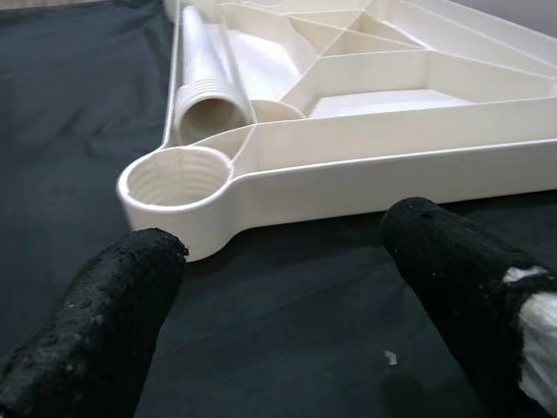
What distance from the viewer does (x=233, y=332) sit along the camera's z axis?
162mm

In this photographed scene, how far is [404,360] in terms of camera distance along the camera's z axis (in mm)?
151

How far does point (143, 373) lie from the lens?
7.9cm

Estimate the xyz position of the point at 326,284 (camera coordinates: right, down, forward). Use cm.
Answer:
(2.2, 3.4, 18.1)

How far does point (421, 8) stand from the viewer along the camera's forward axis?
19.77 inches

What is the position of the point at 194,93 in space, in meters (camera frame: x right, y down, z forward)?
(-0.048, -0.066, 0.228)

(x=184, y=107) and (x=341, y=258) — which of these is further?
(x=184, y=107)

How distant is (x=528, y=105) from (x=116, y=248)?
0.846 ft

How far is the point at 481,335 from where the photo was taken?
0.234ft

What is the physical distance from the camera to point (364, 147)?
0.237 m

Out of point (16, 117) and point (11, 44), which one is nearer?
point (16, 117)

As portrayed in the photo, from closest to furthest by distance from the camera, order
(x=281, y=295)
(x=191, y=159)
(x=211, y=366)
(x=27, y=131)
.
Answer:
(x=211, y=366)
(x=281, y=295)
(x=191, y=159)
(x=27, y=131)

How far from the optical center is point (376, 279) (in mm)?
182

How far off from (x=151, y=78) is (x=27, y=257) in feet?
0.801

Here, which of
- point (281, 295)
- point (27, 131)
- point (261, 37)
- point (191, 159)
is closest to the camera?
point (281, 295)

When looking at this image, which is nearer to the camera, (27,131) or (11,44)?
(27,131)

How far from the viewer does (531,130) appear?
0.813ft

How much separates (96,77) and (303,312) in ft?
1.141

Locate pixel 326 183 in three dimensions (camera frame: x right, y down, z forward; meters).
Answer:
(0.024, -0.012, 0.194)

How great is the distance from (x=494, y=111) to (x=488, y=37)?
18.6cm

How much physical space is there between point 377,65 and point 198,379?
288 millimetres

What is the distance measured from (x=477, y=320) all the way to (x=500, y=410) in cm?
1.5

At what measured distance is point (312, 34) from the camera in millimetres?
420
